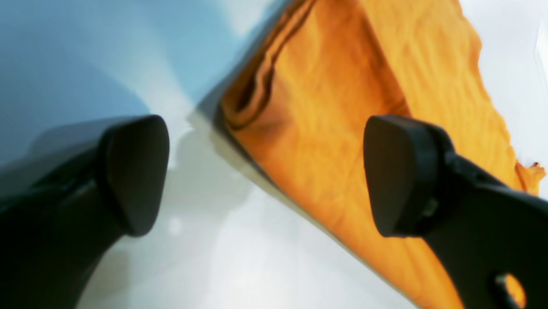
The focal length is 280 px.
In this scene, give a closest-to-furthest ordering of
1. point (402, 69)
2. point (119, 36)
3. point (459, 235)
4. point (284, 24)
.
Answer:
point (459, 235), point (119, 36), point (284, 24), point (402, 69)

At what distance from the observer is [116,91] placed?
10.3cm

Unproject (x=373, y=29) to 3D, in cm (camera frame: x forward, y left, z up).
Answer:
(18.2, -6.5, 8.1)

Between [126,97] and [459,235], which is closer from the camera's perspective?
[459,235]

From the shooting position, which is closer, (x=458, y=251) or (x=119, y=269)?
(x=458, y=251)

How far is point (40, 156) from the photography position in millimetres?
91

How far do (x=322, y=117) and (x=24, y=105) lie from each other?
130 mm

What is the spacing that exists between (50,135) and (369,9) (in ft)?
0.638

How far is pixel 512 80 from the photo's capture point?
1.242 ft

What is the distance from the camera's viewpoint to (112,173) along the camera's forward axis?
6.7cm

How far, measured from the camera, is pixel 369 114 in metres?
0.190

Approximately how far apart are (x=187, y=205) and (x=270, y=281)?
6.4 centimetres

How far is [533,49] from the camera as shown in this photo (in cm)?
44.0

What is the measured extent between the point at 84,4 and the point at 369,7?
0.554 feet

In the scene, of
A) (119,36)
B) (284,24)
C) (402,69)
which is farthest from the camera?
(402,69)

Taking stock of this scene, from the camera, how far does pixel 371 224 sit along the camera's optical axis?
19.3cm

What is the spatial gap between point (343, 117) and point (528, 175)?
15.50 inches

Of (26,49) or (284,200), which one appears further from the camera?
(284,200)

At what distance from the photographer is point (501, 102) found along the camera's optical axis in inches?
13.98

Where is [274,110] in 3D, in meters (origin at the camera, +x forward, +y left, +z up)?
(0.139, 0.000, 0.021)

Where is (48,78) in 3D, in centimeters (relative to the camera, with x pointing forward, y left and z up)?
(9.2, 7.4, 2.5)

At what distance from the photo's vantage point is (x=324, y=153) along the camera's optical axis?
0.164 meters
